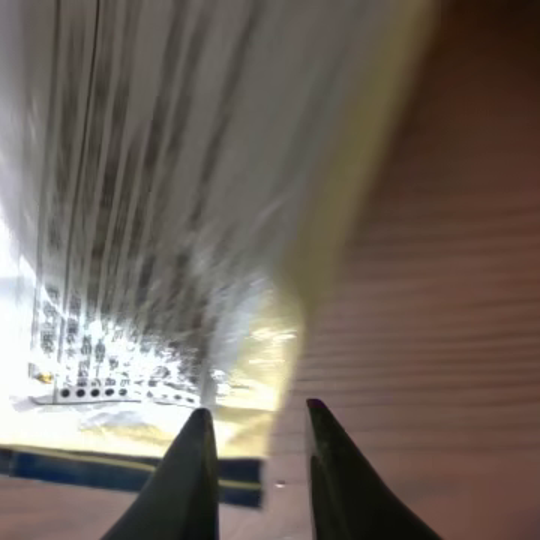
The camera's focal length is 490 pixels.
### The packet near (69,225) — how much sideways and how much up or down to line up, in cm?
left by 3.9 / up by 3.5

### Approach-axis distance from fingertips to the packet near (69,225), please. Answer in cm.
2.9

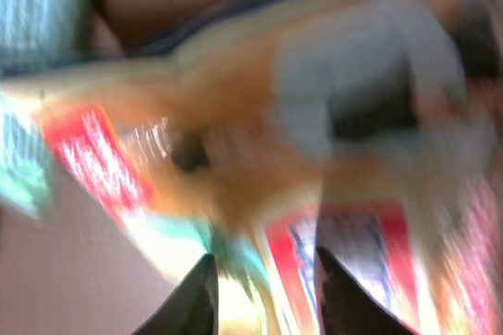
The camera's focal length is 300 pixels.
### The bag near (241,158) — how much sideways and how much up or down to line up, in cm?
left by 0.5 / up by 3.2

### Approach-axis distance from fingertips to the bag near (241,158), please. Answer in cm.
2.0

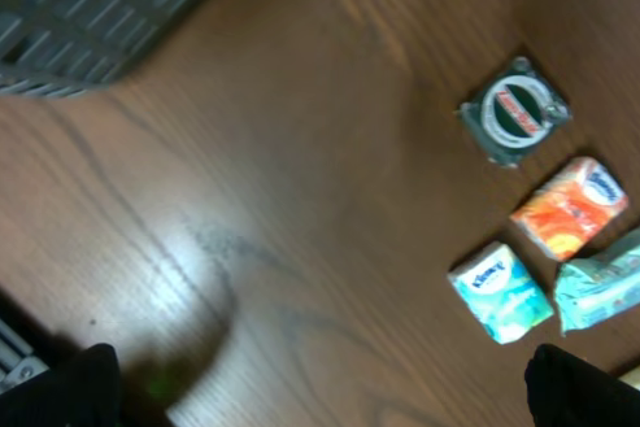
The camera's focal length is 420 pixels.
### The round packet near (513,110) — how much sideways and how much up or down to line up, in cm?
right by 15.0 / up by 0.6

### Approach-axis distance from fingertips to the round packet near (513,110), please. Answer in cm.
25.9

